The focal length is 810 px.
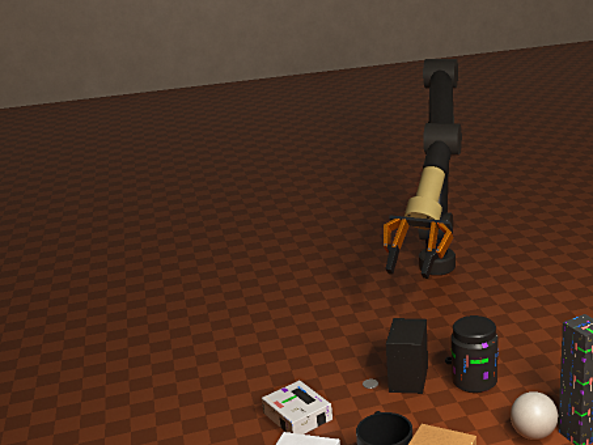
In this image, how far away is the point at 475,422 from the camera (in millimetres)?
1159

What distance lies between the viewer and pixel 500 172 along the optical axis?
2.143 metres

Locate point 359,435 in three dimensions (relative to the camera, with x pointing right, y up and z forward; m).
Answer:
(0.082, -0.278, 1.044)

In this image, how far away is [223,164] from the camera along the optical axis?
2.421 meters

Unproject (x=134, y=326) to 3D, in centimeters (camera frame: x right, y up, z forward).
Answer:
(-30.0, -19.5, 154.9)

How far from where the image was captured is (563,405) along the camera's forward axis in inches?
42.77

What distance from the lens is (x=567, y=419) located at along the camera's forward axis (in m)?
1.085

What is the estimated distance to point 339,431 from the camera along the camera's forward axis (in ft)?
3.870

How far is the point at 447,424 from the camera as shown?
3.813ft

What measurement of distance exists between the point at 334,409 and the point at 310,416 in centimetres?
6.3

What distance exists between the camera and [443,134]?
142.6 cm
